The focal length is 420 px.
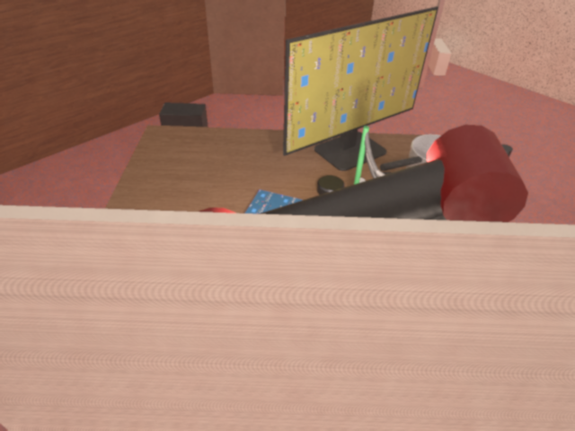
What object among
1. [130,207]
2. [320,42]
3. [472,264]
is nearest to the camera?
[472,264]

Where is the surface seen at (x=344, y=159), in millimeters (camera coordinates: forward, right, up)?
(1450, 195, 192)

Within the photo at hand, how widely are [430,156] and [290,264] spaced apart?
252mm

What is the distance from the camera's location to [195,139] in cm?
153.4

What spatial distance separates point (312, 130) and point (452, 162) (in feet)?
2.731

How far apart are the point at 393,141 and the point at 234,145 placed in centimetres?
58.3

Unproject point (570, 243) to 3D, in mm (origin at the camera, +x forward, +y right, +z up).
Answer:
(462, 309, -31)

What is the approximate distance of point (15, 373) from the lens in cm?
68.9

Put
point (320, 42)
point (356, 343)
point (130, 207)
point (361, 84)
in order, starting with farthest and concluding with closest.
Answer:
point (361, 84)
point (130, 207)
point (320, 42)
point (356, 343)

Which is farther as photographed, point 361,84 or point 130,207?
point 361,84

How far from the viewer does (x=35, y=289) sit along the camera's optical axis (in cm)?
53.7

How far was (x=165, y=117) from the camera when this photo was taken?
267.3 centimetres

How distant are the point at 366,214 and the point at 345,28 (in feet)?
2.614

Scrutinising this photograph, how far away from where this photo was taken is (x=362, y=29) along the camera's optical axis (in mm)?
1203

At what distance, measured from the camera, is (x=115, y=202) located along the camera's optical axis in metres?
1.268

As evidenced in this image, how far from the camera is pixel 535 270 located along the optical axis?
49.4 centimetres

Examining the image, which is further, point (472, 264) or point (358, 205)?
point (358, 205)

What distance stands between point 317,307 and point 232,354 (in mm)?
172

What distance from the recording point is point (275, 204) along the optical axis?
125.7cm

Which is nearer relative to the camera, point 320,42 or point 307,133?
point 320,42

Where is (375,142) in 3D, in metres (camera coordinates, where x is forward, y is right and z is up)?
(1.536, 0.321, 0.265)

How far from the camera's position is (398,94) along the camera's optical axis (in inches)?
57.82

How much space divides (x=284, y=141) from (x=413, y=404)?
0.814 m
